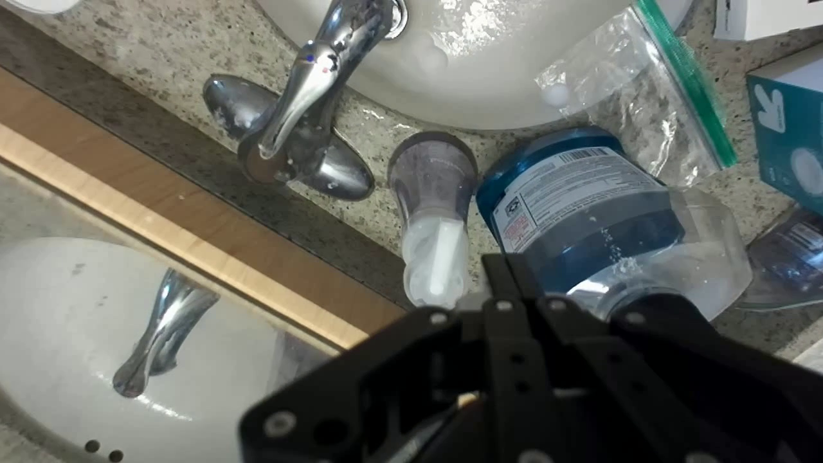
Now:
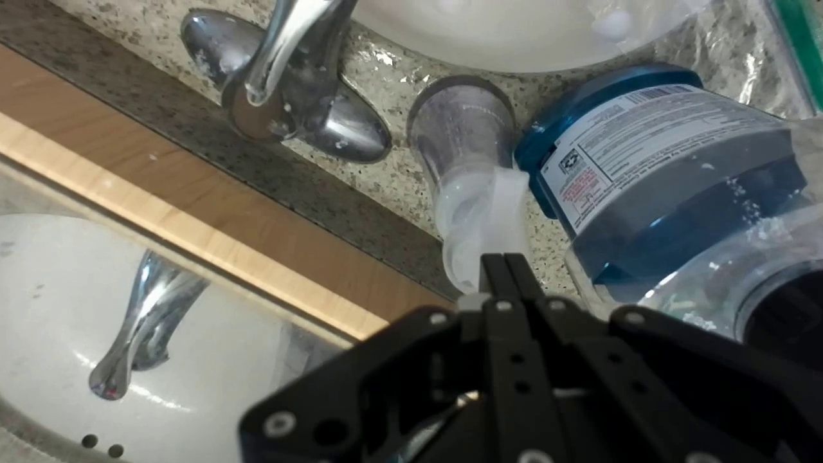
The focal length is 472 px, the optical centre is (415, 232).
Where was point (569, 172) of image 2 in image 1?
[511, 215]
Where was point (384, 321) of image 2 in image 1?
[362, 332]
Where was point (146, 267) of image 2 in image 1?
[167, 285]
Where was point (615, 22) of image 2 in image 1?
[557, 93]
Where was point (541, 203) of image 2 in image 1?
[494, 237]
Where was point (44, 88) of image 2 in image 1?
[99, 142]
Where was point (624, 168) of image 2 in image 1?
[546, 215]
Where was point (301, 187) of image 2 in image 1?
[298, 220]
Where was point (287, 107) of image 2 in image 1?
[290, 161]
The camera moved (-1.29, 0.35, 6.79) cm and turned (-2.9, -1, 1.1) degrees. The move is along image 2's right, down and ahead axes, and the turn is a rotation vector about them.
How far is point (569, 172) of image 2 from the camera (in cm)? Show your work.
Match in image 1: (511, 215)
Lens distortion: small
Without the rotation = (511, 215) rotated by (2.9, 1, -1.1) degrees = (519, 189)
Shift in x = 519 - 569 = -50 px
Pixels from centre = 519 - 415 = 104 px
Depth = (focal length × move right - pixels from centre × move ahead) / shift = (472 × (-1.29) - 104 × 6.79) / (-50) = (-608.88 - 706.16) / (-50) = -1315.04 / (-50) = 26.3 cm
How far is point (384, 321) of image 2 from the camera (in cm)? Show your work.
Match in image 1: (362, 332)
Lens distortion: small
Without the rotation = (362, 332) rotated by (2.9, 1, -1.1) degrees = (372, 308)
Shift in y = 308 - 321 = -13 px
Pixels from centre = 308 - 232 = 76 px
Depth = (focal length × move down - pixels from centre × move ahead) / shift = (472 × 0.35 - 76 × 6.79) / (-13) = (165.2 - 516.04) / (-13) = -350.84 / (-13) = 27.0 cm
